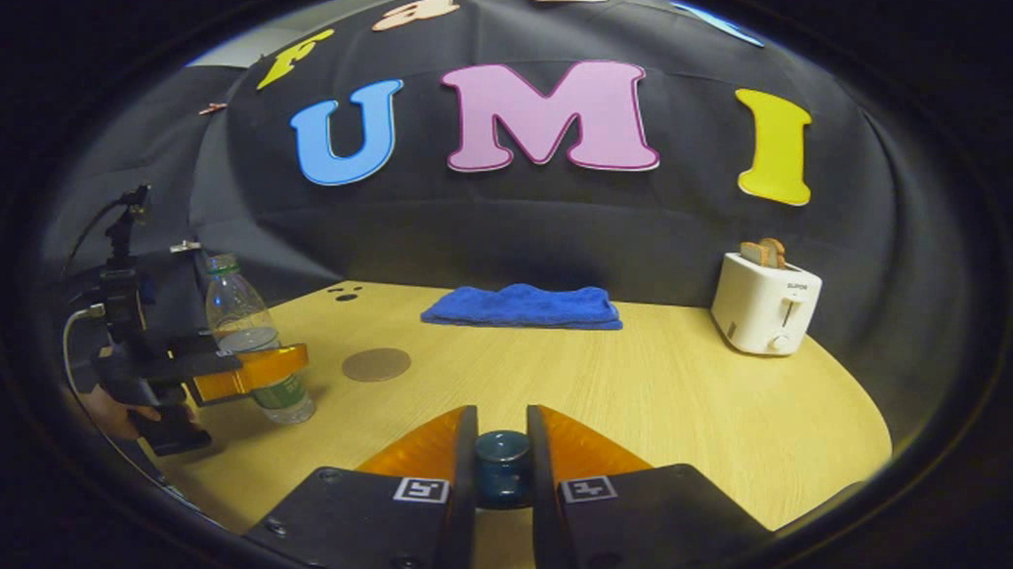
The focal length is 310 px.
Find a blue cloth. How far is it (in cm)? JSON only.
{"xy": [522, 305], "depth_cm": 57.0}
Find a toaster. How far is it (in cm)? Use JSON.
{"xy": [765, 296], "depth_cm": 32.1}
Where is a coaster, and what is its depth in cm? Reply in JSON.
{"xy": [378, 364], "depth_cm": 42.2}
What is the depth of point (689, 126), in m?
0.39
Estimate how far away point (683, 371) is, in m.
0.36
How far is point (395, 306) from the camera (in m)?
0.64
